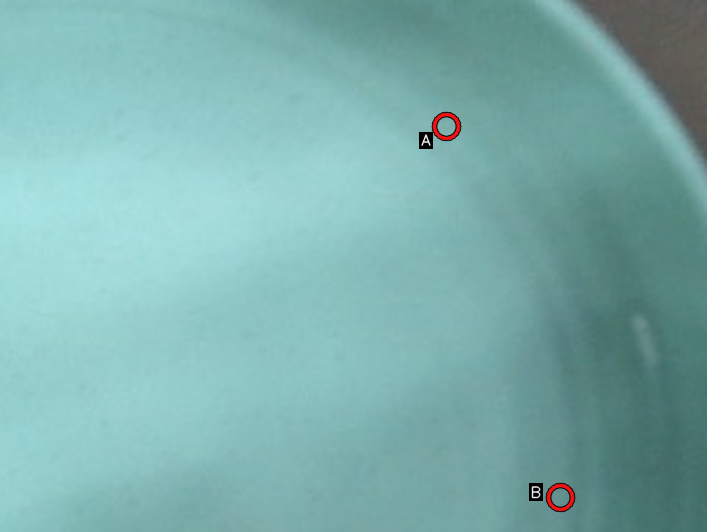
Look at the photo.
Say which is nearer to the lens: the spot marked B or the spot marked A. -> the spot marked A
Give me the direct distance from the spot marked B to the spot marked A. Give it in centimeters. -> about 6.3 cm
